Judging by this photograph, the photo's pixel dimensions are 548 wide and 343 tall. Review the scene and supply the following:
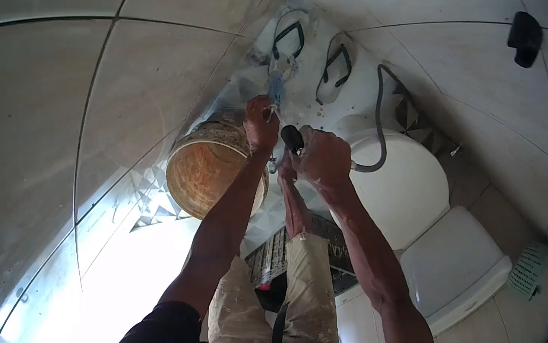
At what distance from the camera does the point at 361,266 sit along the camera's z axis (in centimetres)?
33.6

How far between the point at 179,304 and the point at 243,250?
1128 mm

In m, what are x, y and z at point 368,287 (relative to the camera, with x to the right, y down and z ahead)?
(0.162, 0.202, 0.332)

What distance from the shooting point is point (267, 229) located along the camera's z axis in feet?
4.018

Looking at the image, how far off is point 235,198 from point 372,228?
0.780ft

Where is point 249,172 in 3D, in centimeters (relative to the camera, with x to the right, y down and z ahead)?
(-4.7, 0.2, 43.4)

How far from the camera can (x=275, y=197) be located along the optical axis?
3.697 feet

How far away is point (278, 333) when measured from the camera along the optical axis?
43.0 cm

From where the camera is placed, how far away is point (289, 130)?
392 mm

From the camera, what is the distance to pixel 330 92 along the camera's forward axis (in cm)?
82.8

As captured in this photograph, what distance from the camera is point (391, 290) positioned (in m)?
0.300

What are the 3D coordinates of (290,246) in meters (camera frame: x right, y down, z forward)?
(0.049, 0.222, 0.646)

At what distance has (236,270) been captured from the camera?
0.676 m

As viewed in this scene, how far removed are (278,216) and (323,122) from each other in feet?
1.810

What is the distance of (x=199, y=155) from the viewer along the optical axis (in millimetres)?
892

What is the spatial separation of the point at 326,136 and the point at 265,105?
0.188 m

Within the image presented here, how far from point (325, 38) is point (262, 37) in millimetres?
236
